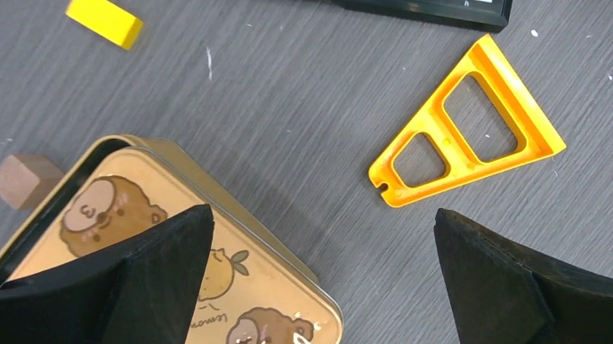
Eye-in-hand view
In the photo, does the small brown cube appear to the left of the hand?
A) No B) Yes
B)
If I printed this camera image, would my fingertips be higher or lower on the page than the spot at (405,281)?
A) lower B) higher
B)
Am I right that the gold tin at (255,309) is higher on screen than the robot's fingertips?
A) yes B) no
B)
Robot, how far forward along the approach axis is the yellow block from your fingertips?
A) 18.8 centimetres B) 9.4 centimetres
A)
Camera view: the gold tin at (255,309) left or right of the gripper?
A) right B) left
B)
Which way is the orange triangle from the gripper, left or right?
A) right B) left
A)
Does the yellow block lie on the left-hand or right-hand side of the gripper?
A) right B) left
B)
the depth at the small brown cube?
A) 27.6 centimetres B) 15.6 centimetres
A)
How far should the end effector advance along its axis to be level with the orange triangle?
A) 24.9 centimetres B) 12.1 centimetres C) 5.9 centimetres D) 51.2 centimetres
B)
